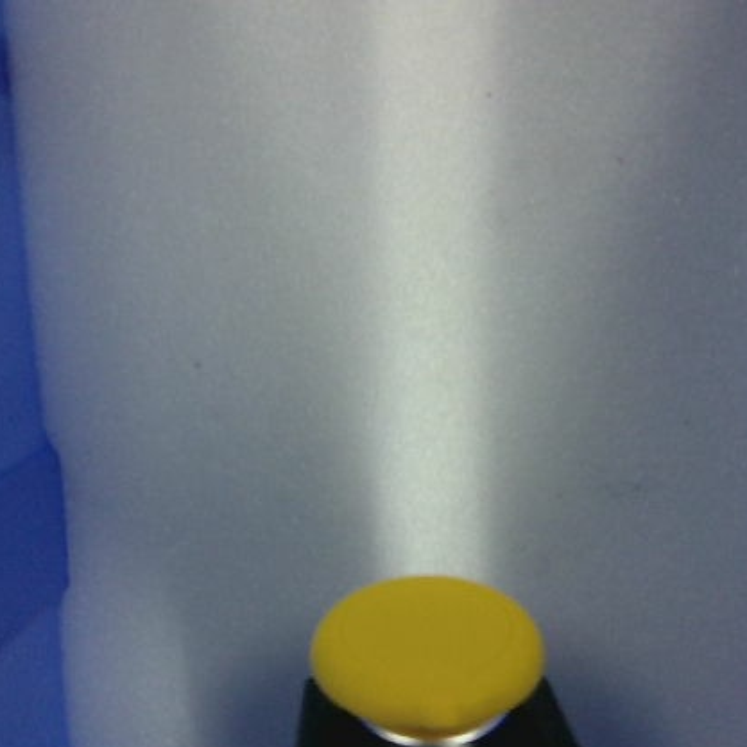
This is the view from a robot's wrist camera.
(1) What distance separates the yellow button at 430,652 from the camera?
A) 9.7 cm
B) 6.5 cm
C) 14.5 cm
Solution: C)
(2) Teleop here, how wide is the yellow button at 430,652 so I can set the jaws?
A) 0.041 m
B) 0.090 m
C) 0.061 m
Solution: A)
